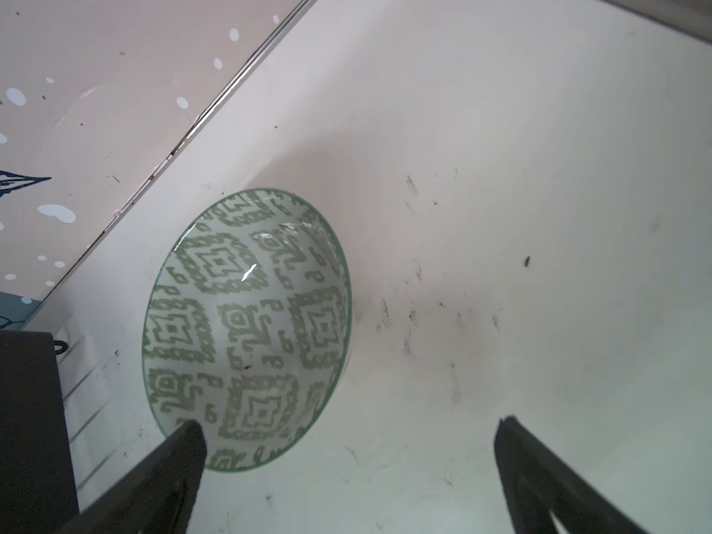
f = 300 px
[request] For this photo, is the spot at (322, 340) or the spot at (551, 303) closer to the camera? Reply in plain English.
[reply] It looks like the spot at (551, 303) is nearer.
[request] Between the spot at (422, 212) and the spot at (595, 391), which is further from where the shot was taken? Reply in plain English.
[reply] The spot at (422, 212) is more distant.
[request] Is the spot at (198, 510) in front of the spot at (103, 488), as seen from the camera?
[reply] Yep.
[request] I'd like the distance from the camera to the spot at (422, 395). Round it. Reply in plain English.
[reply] Estimated at 0.15 m.
